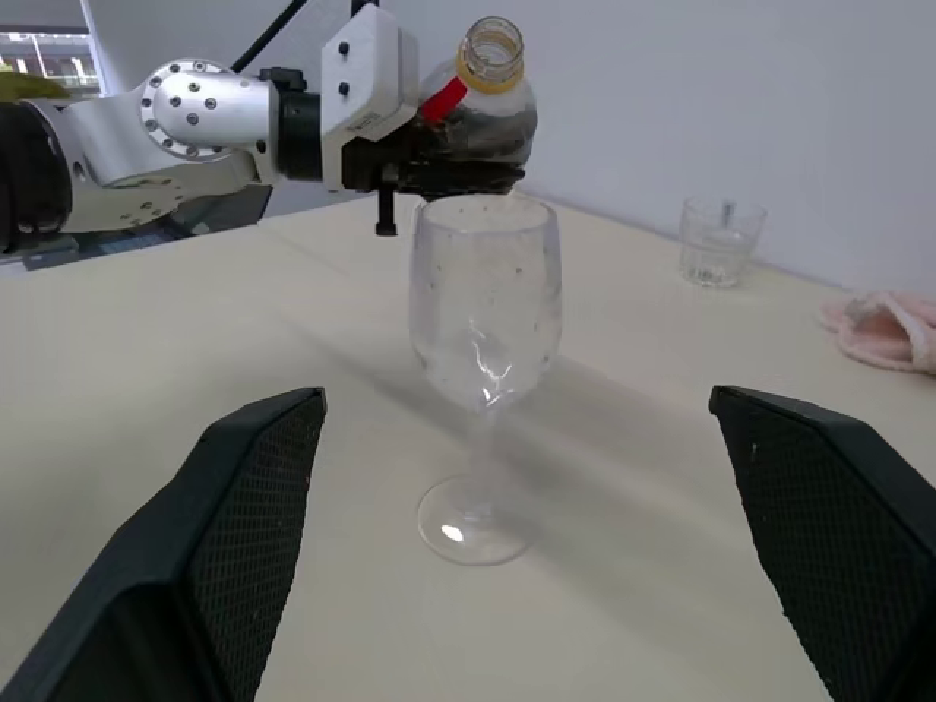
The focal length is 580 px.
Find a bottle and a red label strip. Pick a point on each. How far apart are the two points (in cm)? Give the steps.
Bottle: pixel (476, 98), depth ≈ 28.9 cm
Red label strip: pixel (436, 108), depth ≈ 29.2 cm
Difference across the image ≈ 2.0 cm
Depth difference = 29.2 - 28.9 = 0.3 cm
Straight-line distance = sqrt(difference across the image^2 + depth difference^2) = sqrt(2.0^2 + 0.3^2) = 2.0 cm
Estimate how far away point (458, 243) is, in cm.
23.6
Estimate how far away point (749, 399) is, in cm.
9.2
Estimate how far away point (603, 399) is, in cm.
42.9
